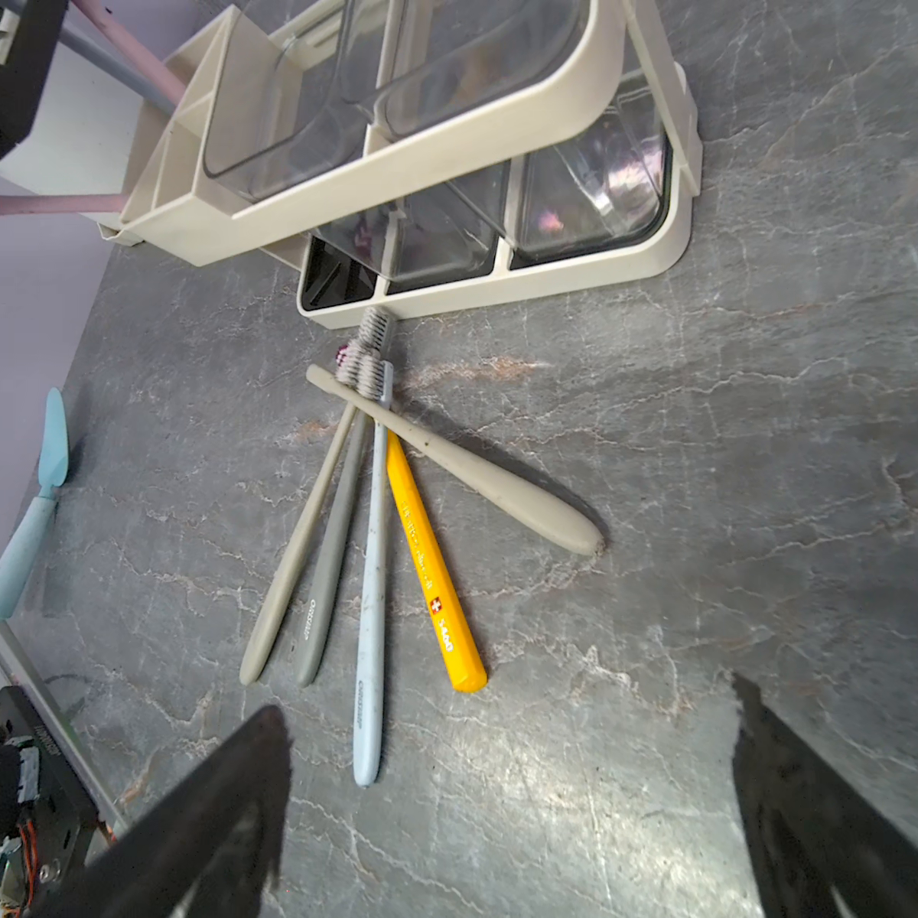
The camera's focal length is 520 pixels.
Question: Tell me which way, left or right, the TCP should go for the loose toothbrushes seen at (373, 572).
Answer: Left.

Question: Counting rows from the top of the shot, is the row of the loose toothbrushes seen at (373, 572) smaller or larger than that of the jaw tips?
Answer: Smaller.

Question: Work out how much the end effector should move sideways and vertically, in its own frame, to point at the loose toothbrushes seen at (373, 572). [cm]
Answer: 6.4 cm to the left; 7.0 cm down.

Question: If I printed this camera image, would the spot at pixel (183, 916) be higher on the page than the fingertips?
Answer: No.

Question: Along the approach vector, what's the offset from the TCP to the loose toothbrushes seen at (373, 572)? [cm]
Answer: 12.9 cm.

